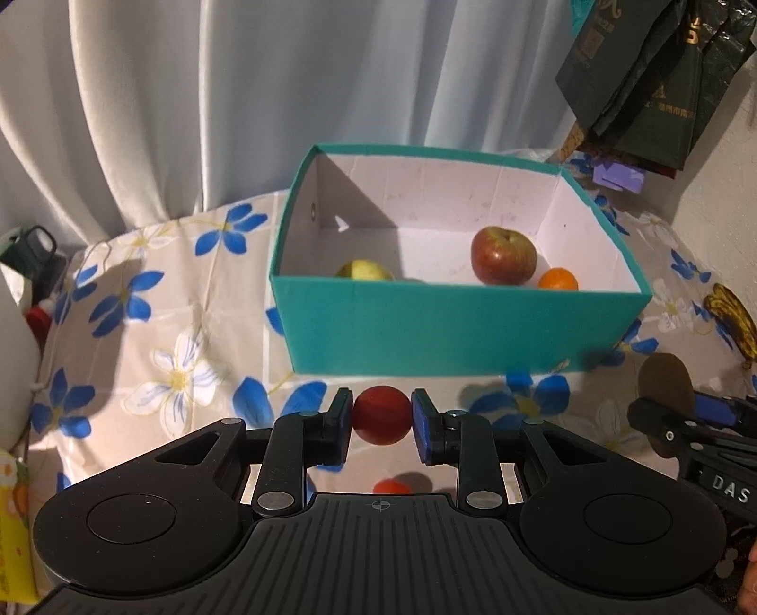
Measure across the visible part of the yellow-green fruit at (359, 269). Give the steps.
Physical size: about 4.1 cm
Endpoints: (340, 268), (389, 271)
Size in the image = sqrt((389 - 340)^2 + (271 - 268)^2) = 49 px
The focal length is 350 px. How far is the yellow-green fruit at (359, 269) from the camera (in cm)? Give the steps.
Distance from the camera = focal length * physical size / size in the image = 350 * 4.1 / 49 = 29.3 cm
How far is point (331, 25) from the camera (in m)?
0.327
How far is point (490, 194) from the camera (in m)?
0.387
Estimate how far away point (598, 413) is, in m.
0.269
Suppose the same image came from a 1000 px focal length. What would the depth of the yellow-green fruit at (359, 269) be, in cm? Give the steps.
Distance from the camera = focal length * physical size / size in the image = 1000 * 4.1 / 49 = 83.7 cm
